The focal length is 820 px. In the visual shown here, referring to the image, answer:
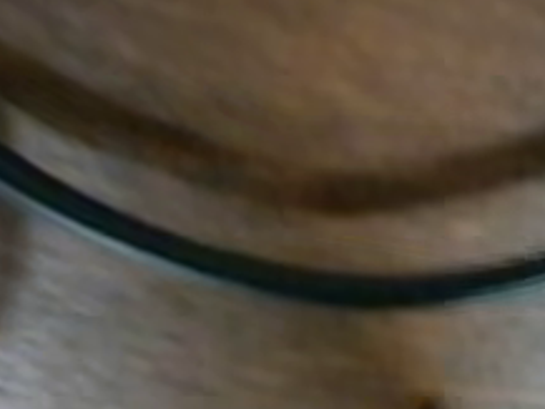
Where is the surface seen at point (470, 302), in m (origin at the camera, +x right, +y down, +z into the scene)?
(0.021, 0.010, 0.083)

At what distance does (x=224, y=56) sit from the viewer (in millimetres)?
74

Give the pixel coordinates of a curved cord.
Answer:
(395, 287)

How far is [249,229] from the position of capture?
0.082 meters

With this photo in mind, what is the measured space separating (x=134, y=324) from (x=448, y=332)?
0.032 m

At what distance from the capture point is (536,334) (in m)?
0.084

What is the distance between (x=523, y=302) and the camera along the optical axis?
0.269 feet

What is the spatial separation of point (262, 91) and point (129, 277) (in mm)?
24

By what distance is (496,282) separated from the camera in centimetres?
8.0

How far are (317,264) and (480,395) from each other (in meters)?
0.024

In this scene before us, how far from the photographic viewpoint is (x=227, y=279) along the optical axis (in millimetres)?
82

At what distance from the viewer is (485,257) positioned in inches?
3.16

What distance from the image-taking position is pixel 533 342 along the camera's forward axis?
84mm

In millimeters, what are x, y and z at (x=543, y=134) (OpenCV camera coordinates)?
(25, -7, 73)
